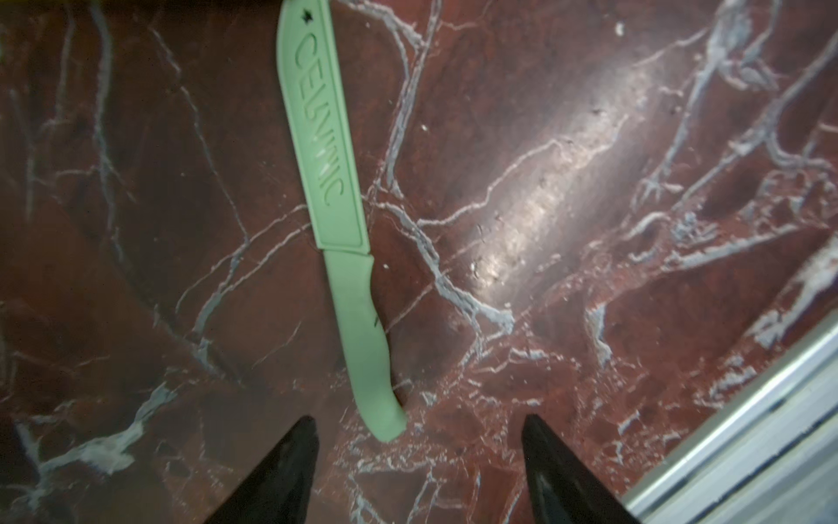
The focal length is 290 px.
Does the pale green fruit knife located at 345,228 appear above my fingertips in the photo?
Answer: Yes.
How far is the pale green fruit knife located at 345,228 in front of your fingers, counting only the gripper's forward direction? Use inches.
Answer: 1.6in.
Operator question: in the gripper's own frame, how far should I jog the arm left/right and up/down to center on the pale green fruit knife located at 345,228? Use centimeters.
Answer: 2.7cm to the left, 4.9cm up.
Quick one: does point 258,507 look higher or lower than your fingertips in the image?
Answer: Lower.
